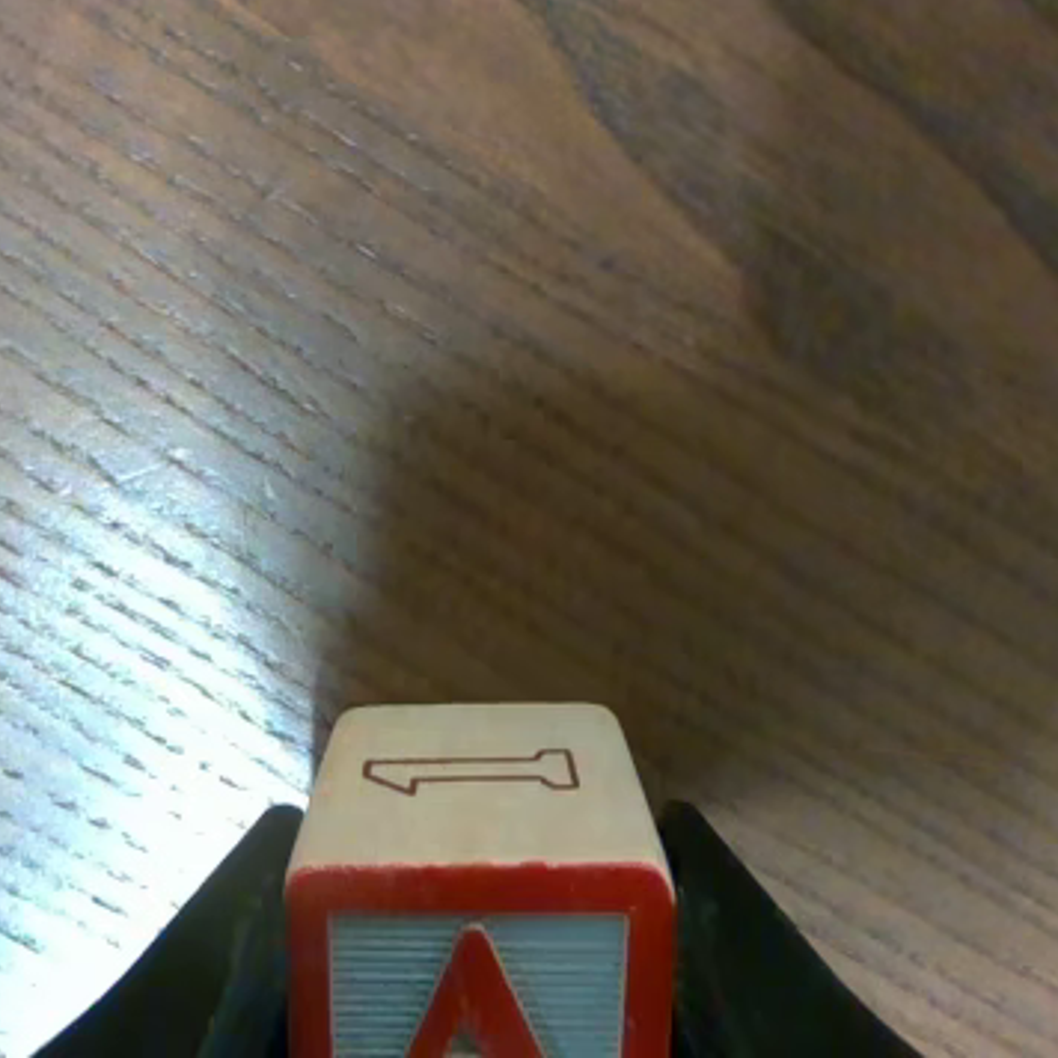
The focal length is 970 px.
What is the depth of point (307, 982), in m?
0.071
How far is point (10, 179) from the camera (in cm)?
9.1
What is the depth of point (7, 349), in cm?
9.4
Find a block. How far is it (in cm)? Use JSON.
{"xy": [482, 896], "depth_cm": 7.0}
